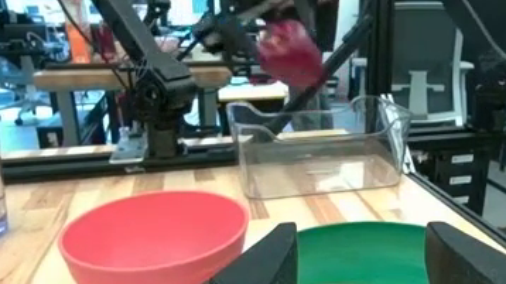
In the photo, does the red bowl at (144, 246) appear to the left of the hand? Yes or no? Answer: Yes
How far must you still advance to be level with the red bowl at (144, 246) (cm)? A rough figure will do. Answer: About 28 centimetres
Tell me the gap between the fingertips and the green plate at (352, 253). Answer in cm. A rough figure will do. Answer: About 35 centimetres
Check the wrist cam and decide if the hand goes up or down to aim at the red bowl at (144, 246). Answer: Down
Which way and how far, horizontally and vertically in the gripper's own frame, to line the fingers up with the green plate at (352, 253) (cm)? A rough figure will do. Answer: Right: 2 centimetres, down: 18 centimetres
